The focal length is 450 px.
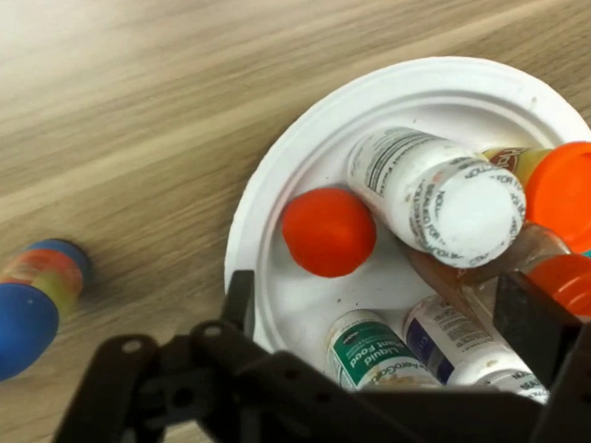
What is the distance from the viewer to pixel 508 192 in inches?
6.28

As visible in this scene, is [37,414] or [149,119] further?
[37,414]

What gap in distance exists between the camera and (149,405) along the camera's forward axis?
10.5cm

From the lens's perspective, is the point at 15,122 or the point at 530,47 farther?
the point at 530,47

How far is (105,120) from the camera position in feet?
0.688

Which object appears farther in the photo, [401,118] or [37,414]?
[37,414]

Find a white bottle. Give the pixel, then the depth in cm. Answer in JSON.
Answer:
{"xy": [413, 178], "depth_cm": 16.8}

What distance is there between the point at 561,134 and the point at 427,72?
82mm

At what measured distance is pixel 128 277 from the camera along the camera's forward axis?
23.6cm

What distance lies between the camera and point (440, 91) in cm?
21.4

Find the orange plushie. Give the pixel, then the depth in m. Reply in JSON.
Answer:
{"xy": [329, 232], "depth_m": 0.199}

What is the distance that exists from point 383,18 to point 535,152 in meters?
0.095

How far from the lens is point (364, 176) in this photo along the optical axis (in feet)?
0.678

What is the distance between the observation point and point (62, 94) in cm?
20.3

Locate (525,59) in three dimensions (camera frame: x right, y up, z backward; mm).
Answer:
(119, 84, -235)

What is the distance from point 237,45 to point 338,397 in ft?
0.567

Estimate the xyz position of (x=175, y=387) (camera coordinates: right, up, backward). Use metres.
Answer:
(-0.030, -0.041, -0.110)

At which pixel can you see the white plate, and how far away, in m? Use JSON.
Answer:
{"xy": [444, 71], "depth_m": 0.209}

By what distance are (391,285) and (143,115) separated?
163mm

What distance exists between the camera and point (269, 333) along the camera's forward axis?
0.786 feet
